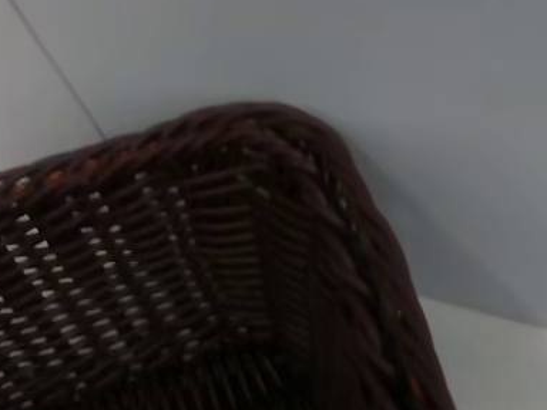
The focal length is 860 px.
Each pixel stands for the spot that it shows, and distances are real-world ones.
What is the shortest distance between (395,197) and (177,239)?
2.81 inches

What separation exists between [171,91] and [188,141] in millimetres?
24

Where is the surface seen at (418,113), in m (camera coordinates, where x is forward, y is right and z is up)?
(0.224, 0.037, 0.024)

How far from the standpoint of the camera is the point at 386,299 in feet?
0.670

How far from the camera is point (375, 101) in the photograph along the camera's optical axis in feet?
0.746

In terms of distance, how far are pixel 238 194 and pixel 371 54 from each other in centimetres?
6.9

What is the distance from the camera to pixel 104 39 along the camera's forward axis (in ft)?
0.844

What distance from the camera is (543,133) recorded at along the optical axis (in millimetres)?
210

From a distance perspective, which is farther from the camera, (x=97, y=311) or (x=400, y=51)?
(x=97, y=311)

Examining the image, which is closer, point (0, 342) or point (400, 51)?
point (400, 51)

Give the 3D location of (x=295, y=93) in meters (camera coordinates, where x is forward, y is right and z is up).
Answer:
(0.239, 0.006, 0.031)

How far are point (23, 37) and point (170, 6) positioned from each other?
7.2cm

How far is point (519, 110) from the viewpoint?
0.207 meters

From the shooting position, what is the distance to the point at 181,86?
26.1 centimetres

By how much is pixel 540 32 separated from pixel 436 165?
0.202ft

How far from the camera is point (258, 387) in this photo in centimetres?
30.3

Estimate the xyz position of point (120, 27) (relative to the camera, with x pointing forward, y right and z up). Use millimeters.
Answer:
(250, -45, 52)

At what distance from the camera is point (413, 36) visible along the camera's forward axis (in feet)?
0.660

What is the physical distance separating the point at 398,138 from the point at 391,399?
0.076 meters

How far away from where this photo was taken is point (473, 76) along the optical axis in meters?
0.204
